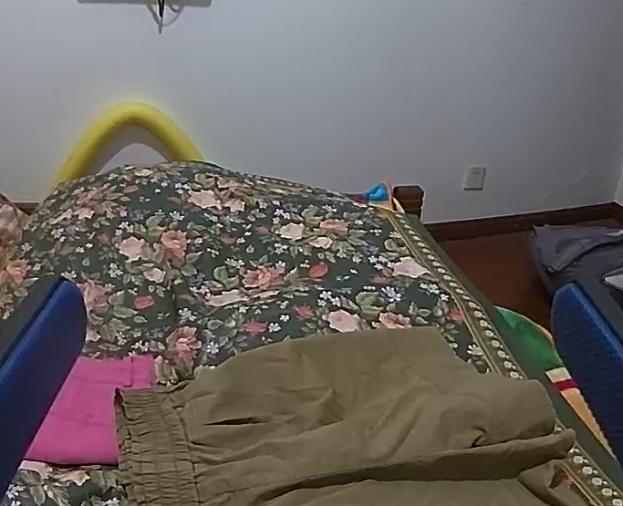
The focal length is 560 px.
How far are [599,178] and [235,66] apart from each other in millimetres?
1743

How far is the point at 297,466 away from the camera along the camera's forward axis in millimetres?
435

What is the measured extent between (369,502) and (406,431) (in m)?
0.087

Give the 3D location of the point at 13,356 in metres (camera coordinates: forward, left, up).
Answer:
(0.091, 0.053, -0.021)

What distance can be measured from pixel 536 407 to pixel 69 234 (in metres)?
0.713

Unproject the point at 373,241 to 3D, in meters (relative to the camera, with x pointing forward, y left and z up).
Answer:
(0.864, -0.095, 0.018)

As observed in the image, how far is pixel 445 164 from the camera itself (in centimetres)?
205.8

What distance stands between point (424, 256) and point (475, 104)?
1327 millimetres

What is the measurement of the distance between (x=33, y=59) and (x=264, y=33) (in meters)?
0.740

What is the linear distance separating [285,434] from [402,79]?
157.6 cm

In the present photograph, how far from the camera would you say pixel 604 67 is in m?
2.069

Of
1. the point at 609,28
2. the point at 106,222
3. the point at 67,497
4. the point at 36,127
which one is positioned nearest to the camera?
the point at 67,497

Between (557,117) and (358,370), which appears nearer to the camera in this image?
(358,370)

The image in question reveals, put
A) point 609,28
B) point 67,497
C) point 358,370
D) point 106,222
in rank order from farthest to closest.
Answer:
point 609,28 > point 106,222 > point 358,370 > point 67,497

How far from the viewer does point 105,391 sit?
0.557m

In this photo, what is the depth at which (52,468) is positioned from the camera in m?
0.466

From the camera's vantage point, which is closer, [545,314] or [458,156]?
[545,314]

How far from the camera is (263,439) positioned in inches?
19.81

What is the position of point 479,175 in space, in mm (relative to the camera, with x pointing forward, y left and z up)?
(2128, -663, 290)

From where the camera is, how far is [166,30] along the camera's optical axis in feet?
5.109

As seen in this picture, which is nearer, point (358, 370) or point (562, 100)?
point (358, 370)

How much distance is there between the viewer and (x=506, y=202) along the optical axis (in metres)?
2.235

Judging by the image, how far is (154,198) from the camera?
3.028ft
